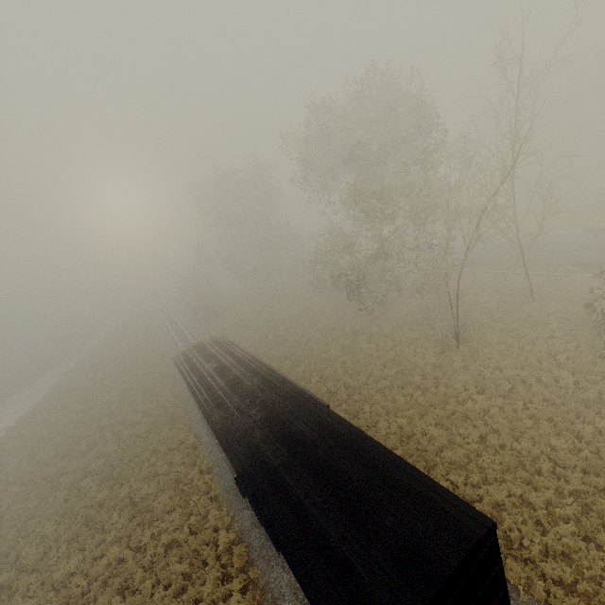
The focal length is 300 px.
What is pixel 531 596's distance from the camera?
8375 mm

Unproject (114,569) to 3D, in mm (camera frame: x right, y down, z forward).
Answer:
(-8277, 11780, 13344)

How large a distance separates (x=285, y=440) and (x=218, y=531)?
7815mm

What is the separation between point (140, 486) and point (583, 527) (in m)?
20.2

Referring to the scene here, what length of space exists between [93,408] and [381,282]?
3071cm

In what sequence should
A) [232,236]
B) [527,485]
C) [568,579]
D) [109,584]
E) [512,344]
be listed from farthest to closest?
[232,236]
[512,344]
[109,584]
[527,485]
[568,579]

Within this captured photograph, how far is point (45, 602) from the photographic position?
13086 millimetres

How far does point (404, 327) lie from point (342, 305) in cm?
910

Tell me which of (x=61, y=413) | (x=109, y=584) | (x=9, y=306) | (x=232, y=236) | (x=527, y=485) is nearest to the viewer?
(x=527, y=485)

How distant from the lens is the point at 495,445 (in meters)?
12.8

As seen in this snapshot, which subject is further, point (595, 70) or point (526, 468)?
point (595, 70)

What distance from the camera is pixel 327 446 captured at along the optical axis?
8.51 m

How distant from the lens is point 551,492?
410 inches

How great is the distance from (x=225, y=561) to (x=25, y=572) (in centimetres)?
1167

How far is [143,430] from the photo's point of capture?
22750mm

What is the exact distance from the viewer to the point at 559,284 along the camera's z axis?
2214 cm

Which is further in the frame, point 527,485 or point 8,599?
point 8,599

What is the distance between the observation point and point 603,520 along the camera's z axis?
30.6ft

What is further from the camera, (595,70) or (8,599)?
(595,70)

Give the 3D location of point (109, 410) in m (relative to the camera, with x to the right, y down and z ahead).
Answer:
(-17.71, 9.92, 27.72)
